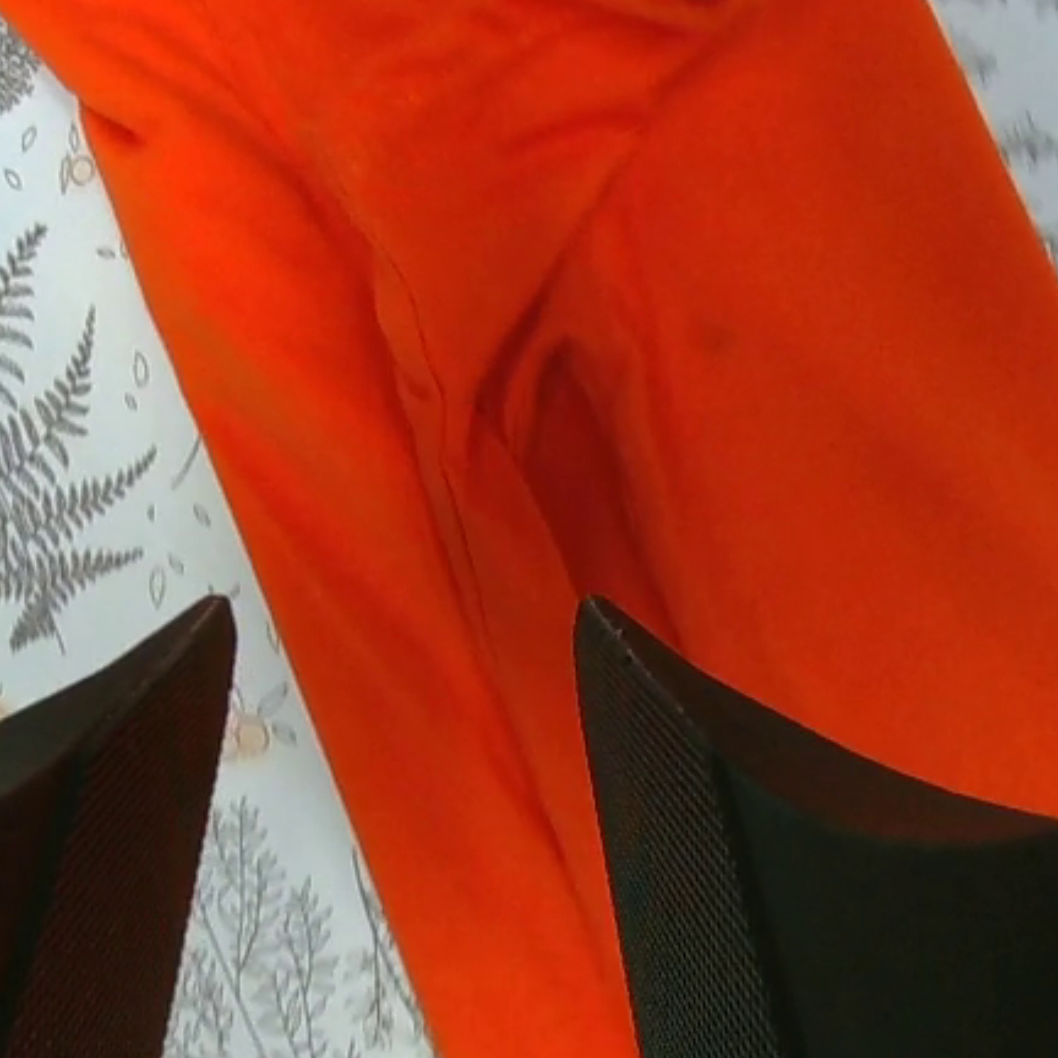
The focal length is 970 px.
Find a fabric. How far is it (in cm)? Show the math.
Position in the image: (564, 273)
Edges: (232, 499), (995, 153)
Apparent span = sqrt((995 - 232)^2 + (499 - 153)^2) = 838 px
Physical span: about 20.2 cm
Distance from the camera = focal length * physical span / apparent span = 970 * 20.2 / 838 = 23.4 cm
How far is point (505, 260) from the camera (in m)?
0.221
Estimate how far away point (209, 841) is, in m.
0.263
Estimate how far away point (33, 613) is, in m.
0.272
